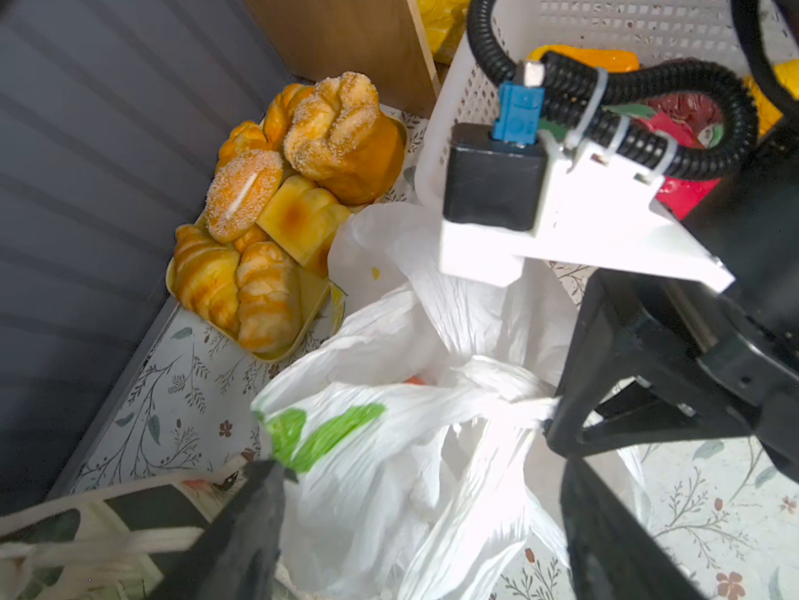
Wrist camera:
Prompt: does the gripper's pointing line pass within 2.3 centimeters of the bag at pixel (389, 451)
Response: Nope

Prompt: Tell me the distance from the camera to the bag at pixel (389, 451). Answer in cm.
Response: 15.6 centimeters

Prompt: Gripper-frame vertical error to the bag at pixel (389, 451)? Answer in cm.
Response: 4.7 centimeters down

